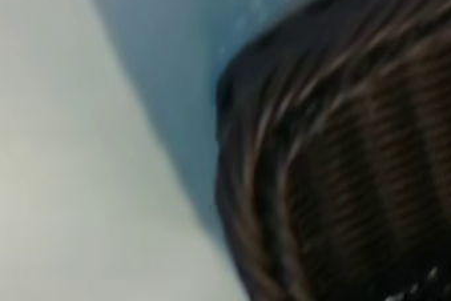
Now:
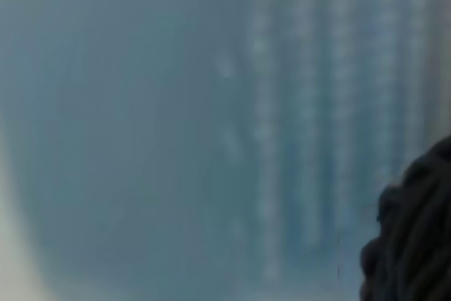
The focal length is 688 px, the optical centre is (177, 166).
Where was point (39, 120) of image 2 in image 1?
[139, 41]
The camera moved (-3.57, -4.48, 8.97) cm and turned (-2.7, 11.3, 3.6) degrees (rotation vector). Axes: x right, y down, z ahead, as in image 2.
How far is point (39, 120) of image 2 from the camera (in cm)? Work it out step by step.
In image 1: (139, 41)
Lens distortion: small
Corrected for the turn = (139, 41) rotated by (2.7, -11.3, -3.6) degrees = (-11, 10)
Disparity in y = 10 - 120 = -110 px
Pixels from centre = 10 - 166 = -156 px
Depth = (focal length * move down - pixels from centre * move ahead) / disparity = (688 * (-4.48) - (-156) * 8.97) / (-110) = (-3082.24 - (-1399.32)) / (-110) = -1682.92 / (-110) = 15.3 cm
